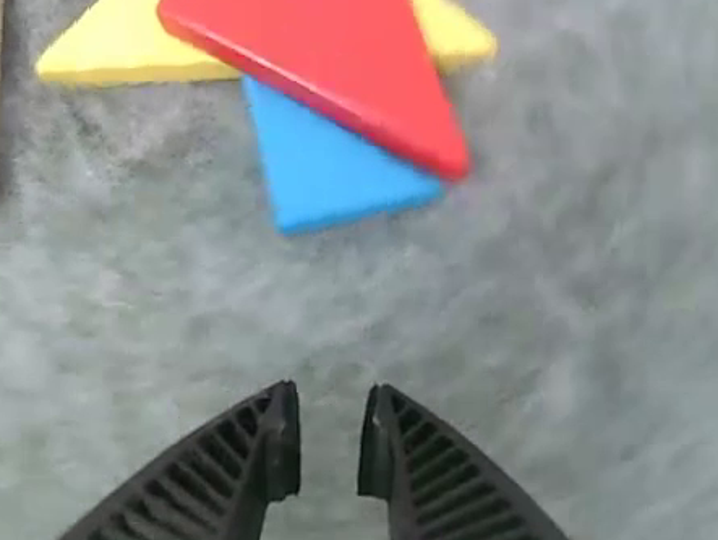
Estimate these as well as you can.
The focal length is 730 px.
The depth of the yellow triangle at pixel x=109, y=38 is 15 cm.
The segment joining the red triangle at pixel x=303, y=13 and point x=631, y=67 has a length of 8 cm.
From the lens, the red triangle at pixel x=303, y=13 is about 16 cm away.
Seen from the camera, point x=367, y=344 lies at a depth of 15 cm.
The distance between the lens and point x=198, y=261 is 15 cm.
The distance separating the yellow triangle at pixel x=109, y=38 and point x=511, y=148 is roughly 9 cm.
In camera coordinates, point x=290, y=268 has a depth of 15 cm.
